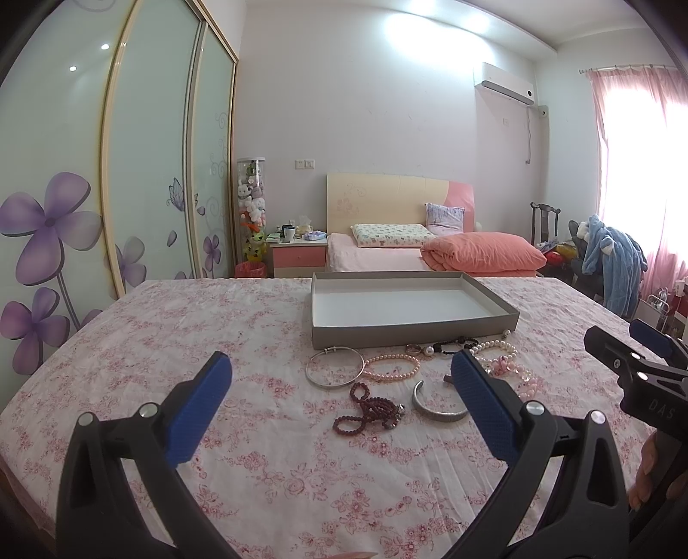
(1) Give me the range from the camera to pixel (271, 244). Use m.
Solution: 2.09 meters
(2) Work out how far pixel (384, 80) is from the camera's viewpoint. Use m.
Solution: 1.99 meters
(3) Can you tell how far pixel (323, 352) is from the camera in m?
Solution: 0.33 meters
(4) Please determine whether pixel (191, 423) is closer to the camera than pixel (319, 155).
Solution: yes
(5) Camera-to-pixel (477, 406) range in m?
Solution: 0.08 meters
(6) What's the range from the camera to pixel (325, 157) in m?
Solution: 2.22 meters
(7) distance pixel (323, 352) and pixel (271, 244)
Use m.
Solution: 1.89 meters
